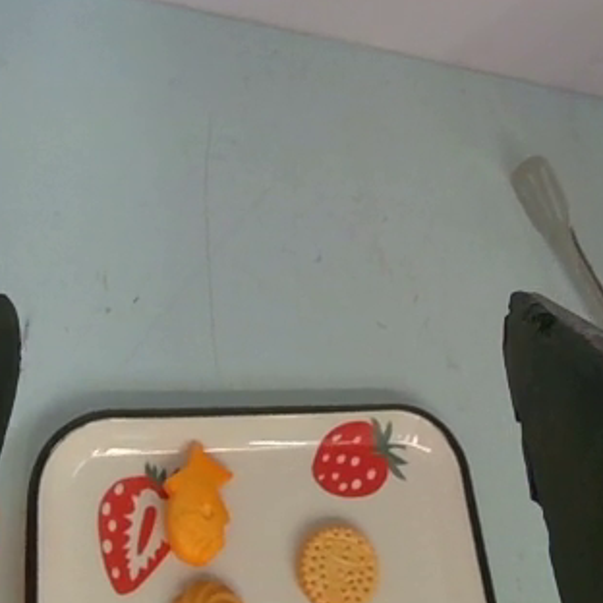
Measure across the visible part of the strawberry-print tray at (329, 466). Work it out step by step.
True size ≈ 26.7 cm
Opposite edges: (29, 540), (480, 540)
Size in the image = 480 - 29 = 451 px
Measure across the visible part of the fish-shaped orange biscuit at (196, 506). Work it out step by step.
True size ≈ 6.4 cm
Opposite edges: (194, 565), (199, 443)
Size in the image = √((199 - 194)² + (565 - 443)²) = 122 px
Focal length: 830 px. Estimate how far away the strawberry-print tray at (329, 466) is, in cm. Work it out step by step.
Distance = focal length · true size / size in the image = 830 · 26.7 / 451 = 49.1 cm
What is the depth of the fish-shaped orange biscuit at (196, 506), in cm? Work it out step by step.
Distance = focal length · true size / size in the image = 830 · 6.4 / 122 = 43.5 cm
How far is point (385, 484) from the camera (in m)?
0.51
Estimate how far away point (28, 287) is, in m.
0.49
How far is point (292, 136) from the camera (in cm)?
61.2
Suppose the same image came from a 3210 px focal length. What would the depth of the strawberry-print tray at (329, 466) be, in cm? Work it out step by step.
Distance = focal length · true size / size in the image = 3210 · 26.7 / 451 = 190.0 cm
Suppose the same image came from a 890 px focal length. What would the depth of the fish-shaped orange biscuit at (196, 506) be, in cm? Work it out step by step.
Distance = focal length · true size / size in the image = 890 · 6.4 / 122 = 46.7 cm
